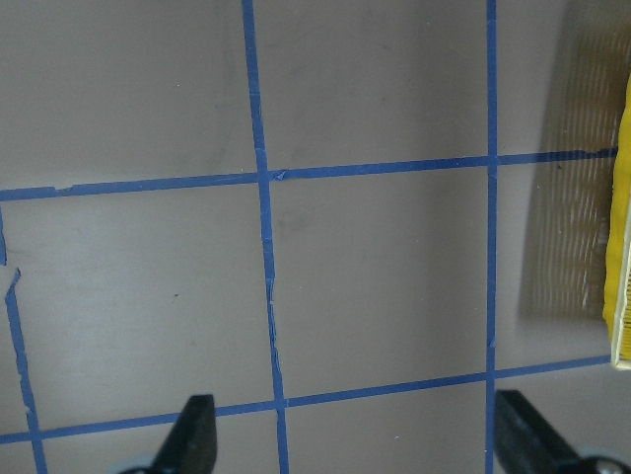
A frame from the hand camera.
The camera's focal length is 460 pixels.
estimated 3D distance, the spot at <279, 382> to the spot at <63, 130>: 32.2 cm
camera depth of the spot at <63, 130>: 41.4 cm
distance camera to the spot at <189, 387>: 47.2 cm
